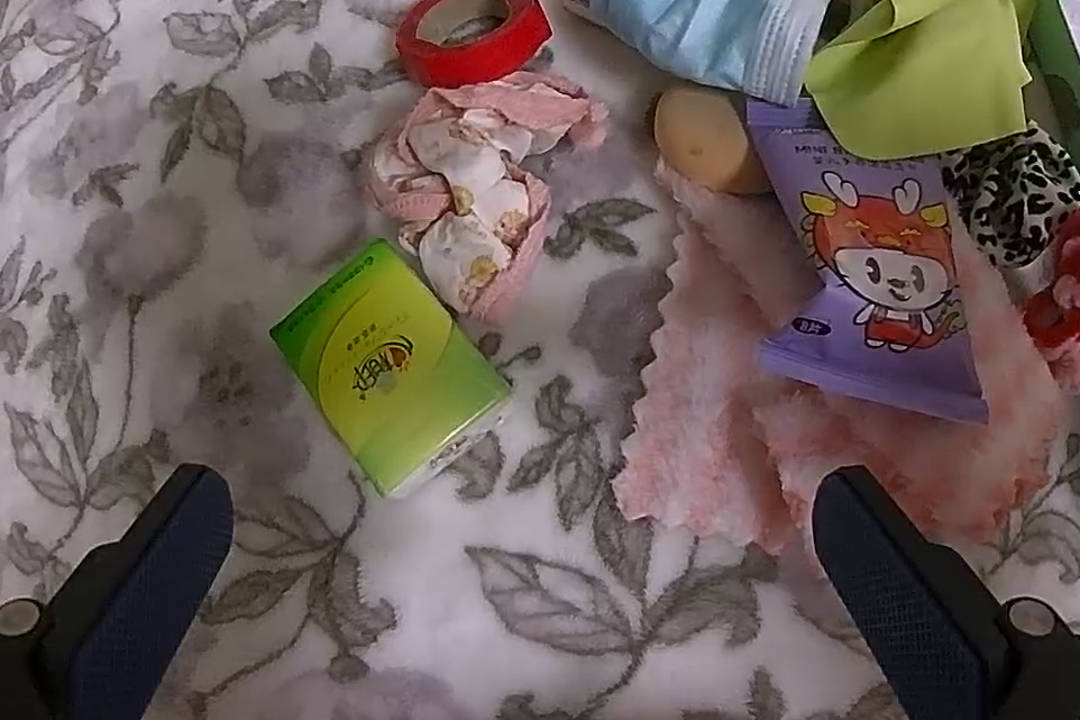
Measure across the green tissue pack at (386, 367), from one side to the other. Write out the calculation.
Physical size ≈ 4.7 cm
Edges: (323, 418), (452, 316)
Size in the image = √((452 − 323)² + (418 − 316)²) = 164 px
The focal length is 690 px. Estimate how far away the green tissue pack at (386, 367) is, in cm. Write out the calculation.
Distance from the camera = focal length × physical size / size in the image = 690 × 4.7 / 164 = 19.8 cm
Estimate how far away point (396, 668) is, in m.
0.180
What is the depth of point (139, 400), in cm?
22.2
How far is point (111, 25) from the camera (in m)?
0.297
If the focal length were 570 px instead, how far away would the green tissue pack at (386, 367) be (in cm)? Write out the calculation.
Distance from the camera = focal length × physical size / size in the image = 570 × 4.7 / 164 = 16.3 cm
